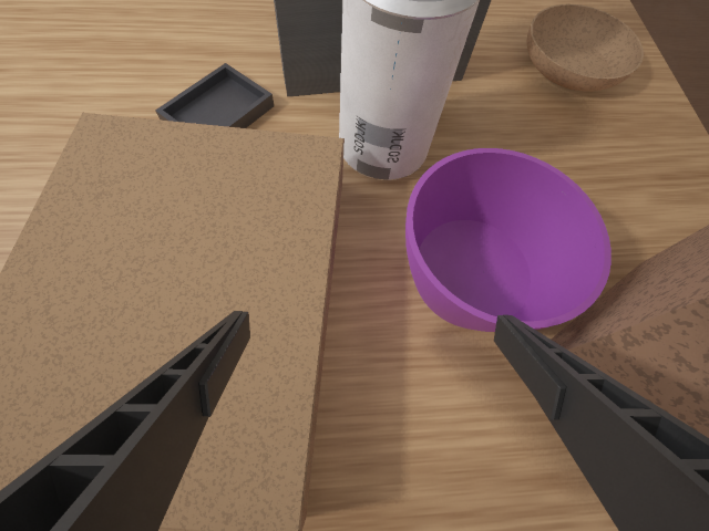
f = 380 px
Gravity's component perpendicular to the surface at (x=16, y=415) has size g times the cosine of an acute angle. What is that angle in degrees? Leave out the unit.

0

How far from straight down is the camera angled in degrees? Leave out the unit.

25

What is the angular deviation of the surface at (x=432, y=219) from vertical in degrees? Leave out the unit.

17

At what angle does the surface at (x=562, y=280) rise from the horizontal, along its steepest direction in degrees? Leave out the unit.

75

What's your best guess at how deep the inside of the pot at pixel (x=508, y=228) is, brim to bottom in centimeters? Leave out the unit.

5

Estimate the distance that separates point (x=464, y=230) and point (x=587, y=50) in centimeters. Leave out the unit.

24

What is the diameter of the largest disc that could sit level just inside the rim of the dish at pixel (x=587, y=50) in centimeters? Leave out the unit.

9

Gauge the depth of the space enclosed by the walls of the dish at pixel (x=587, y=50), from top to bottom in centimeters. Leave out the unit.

2

